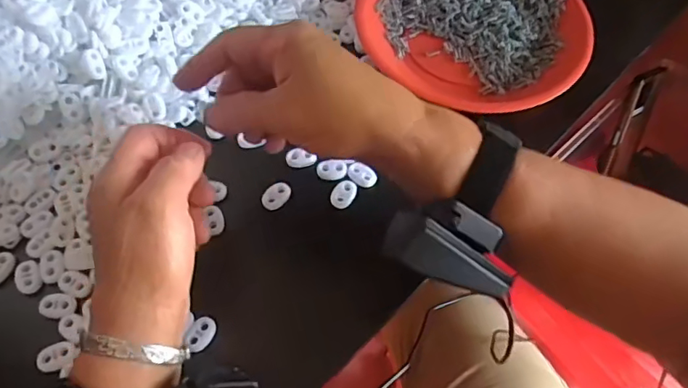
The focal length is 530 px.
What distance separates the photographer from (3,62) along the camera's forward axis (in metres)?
0.367

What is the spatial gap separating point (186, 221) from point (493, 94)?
0.273 m

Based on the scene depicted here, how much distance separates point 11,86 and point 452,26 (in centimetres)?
34.7

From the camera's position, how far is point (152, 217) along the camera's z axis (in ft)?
0.834

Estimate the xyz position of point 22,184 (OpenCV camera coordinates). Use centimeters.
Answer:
(-22.7, -0.7, 37.2)

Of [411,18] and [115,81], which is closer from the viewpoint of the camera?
[115,81]

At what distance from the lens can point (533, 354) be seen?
1.902 feet

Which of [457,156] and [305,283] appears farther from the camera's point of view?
[305,283]

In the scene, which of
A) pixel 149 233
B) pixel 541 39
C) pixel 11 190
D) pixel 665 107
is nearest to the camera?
pixel 149 233

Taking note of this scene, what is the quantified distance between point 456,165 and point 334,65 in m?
0.083

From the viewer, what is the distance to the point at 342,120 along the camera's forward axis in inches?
10.91

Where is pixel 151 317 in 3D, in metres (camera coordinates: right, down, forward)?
(-0.093, 0.060, 0.255)

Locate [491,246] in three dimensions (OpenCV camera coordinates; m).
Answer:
(0.078, 0.028, 0.278)

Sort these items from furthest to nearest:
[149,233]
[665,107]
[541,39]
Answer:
[665,107]
[541,39]
[149,233]

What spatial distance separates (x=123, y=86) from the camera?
40.3 centimetres

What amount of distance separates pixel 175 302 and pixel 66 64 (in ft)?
0.756

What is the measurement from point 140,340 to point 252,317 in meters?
0.160

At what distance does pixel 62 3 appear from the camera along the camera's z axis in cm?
38.8

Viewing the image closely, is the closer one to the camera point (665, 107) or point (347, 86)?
point (347, 86)

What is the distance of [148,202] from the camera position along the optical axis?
25.5 cm

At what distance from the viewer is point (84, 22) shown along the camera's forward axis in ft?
1.278

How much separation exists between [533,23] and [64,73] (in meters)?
0.383

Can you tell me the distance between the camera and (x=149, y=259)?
0.834 ft
